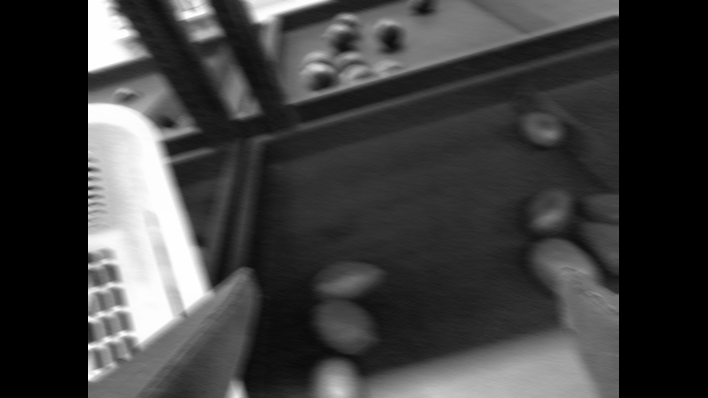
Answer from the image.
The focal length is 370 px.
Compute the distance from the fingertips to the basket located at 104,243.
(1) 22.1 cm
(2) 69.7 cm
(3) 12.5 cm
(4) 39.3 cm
(4) 39.3 cm
